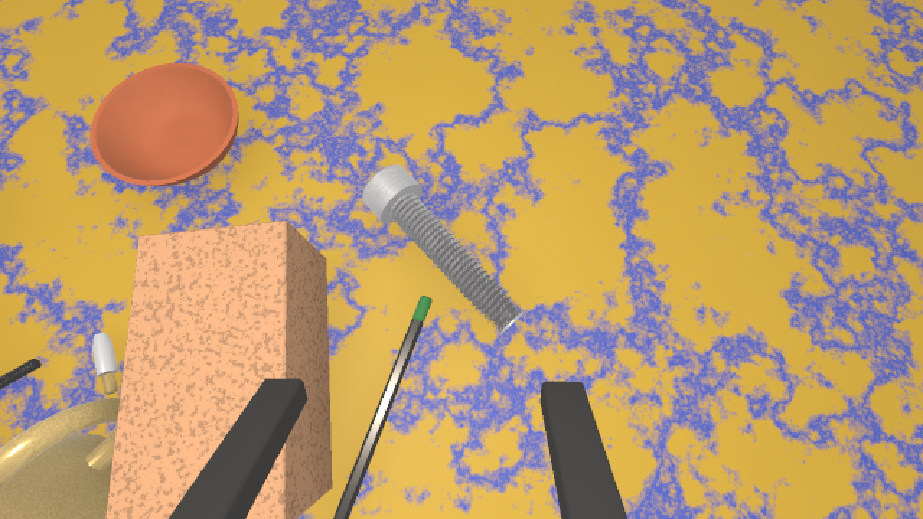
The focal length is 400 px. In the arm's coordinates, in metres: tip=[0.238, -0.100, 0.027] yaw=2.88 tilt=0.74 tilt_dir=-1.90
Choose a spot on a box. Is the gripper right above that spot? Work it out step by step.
Box: pixel (215, 361)
Spot straight below the gripper: (436, 386)
Error right in the picture: about -0.087 m
Error up in the picture: about 0.010 m
Picture right, in the arm's axes = (cos(yaw), sin(yaw)) = (cos(2.88), sin(2.88)) = (-0.966, 0.259)
Picture up, in the arm's axes = (-sin(yaw), cos(yaw)) = (-0.259, -0.966)
Move = error right * picture right + error up * picture up = -0.087 * (-0.966, 0.259) + 0.010 * (-0.259, -0.966) = (0.081, -0.032) m
Goal = tip + move = (0.238, -0.100) + (0.081, -0.032) = (0.319, -0.132) m
Distance to move = sqrt(0.081^2 + (-0.032)^2) = 0.087 m
Lined up (within 0.02 m)? 0.087 >= 0.02, so no
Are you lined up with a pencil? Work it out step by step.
Pencil: pixel (382, 411)
Spot straight below the gripper: (436, 386)
Error right in the picture: about -0.027 m
Error up in the picture: about -0.012 m
Picture right, in the arm's axes = (cos(yaw), sin(yaw)) = (cos(2.88), sin(2.88)) = (-0.966, 0.259)
Picture up, in the arm's axes = (-sin(yaw), cos(yaw)) = (-0.259, -0.966)
Move = error right * picture right + error up * picture up = -0.027 * (-0.966, 0.259) + (-0.012) * (-0.259, -0.966) = (0.029, 0.005) m
Goal = tip + move = (0.238, -0.100) + (0.029, 0.005) = (0.267, -0.095) m
Distance to move = sqrt(0.029^2 + 0.005^2) = 0.029 m
Lined up (within 0.02 m)? 0.029 >= 0.02, so no
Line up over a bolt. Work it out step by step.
Bolt: pixel (437, 242)
Spot straight below the gripper: (436, 386)
Error right in the picture: about -0.001 m
Error up in the picture: about 0.075 m
Picture right, in the arm's axes = (cos(yaw), sin(yaw)) = (cos(2.88), sin(2.88)) = (-0.966, 0.259)
Picture up, in the arm's axes = (-sin(yaw), cos(yaw)) = (-0.259, -0.966)
Move = error right * picture right + error up * picture up = -0.001 * (-0.966, 0.259) + 0.075 * (-0.259, -0.966) = (-0.018, -0.073) m
Goal = tip + move = (0.238, -0.100) + (-0.018, -0.073) = (0.220, -0.173) m
Distance to move = sqrt((-0.018)^2 + (-0.073)^2) = 0.075 m
Already lined up (within 0.02 m)? 0.075 >= 0.02, so no
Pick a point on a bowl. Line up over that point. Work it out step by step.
Bowl: pixel (165, 126)
Spot straight below the gripper: (436, 386)
Error right in the picture: about -0.180 m
Error up in the picture: about 0.160 m
Picture right, in the arm's axes = (cos(yaw), sin(yaw)) = (cos(2.88), sin(2.88)) = (-0.966, 0.259)
Picture up, in the arm's axes = (-sin(yaw), cos(yaw)) = (-0.259, -0.966)
Move = error right * picture right + error up * picture up = -0.180 * (-0.966, 0.259) + 0.160 * (-0.259, -0.966) = (0.132, -0.201) m
Goal = tip + move = (0.238, -0.100) + (0.132, -0.201) = (0.370, -0.301) m
Distance to move = sqrt(0.132^2 + (-0.201)^2) = 0.240 m
Already lined up (within 0.02 m)? 0.240 >= 0.02, so no
